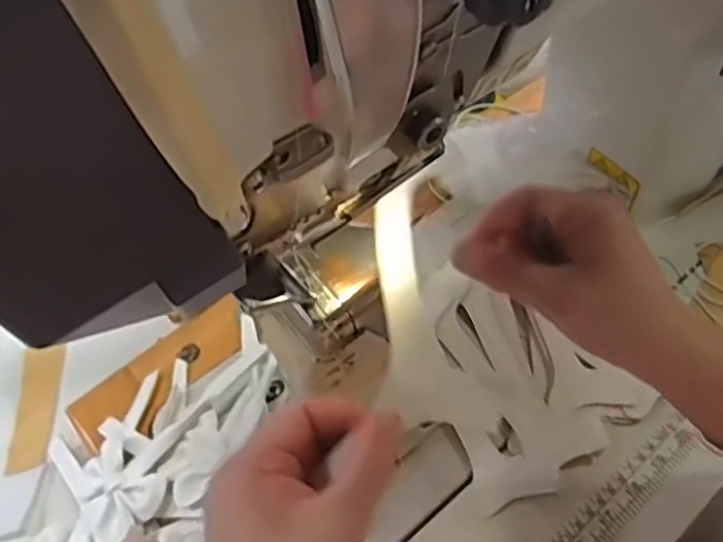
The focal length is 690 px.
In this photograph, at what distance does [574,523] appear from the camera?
0.43m

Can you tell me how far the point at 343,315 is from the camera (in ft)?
1.10

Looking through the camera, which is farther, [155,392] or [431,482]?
[155,392]

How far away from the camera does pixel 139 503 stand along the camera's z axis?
455mm

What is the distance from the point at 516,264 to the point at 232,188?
154 mm

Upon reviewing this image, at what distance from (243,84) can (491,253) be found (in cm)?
16.9

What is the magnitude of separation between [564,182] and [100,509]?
0.38 m

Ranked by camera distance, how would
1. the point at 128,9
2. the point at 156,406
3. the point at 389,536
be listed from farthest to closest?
the point at 156,406
the point at 389,536
the point at 128,9

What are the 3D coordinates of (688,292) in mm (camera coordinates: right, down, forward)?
(251, 17, 499)

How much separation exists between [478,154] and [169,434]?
295 mm

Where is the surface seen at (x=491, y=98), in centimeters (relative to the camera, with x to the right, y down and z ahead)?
(13.0, -17.1, 65.6)

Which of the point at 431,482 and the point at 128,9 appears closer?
the point at 128,9

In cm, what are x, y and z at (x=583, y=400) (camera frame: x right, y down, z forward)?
(15.3, 8.8, 46.3)

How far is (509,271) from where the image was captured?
309 millimetres

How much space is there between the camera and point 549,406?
1.527 ft

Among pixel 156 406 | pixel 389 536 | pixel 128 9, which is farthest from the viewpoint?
pixel 156 406

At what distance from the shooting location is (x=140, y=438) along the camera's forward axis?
1.616ft

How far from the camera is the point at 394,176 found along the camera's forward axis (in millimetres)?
283

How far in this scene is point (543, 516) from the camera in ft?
1.43

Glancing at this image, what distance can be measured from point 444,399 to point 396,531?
167mm

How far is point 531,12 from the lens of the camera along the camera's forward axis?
0.549 ft

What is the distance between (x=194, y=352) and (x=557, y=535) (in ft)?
0.93

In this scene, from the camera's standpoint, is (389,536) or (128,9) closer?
(128,9)
